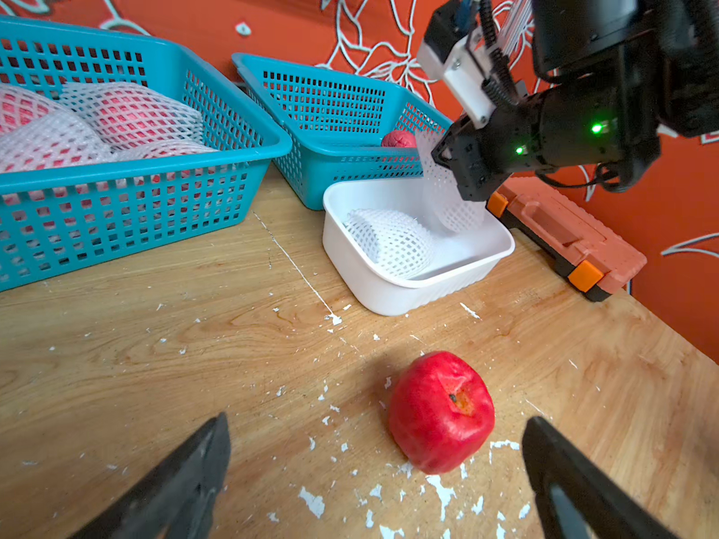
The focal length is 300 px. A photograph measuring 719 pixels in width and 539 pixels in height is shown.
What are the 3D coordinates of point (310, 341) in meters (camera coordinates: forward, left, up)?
(0.283, 0.044, -0.061)

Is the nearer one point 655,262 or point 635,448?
point 635,448

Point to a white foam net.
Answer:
[451,204]

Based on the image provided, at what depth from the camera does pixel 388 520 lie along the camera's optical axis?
207 mm

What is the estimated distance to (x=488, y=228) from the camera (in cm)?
42.3

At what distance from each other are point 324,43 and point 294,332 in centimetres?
47.3

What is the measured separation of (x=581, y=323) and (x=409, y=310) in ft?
0.915

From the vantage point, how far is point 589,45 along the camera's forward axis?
16.8 cm

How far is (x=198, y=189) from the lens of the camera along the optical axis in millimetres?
276

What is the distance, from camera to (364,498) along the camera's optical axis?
0.212 metres

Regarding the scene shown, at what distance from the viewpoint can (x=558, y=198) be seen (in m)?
0.588

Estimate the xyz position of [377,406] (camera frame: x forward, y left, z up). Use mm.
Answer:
(258, -17, -108)

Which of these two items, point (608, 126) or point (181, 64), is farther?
point (181, 64)

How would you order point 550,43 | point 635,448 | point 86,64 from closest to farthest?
point 550,43 < point 635,448 < point 86,64

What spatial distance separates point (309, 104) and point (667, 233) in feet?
2.294

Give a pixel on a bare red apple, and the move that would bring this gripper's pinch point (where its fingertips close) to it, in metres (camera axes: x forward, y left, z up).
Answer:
(441,410), offset (0.101, -0.048, -0.039)

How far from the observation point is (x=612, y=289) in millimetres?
437

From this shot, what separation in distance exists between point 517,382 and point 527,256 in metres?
0.267

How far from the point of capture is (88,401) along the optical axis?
20.9 cm
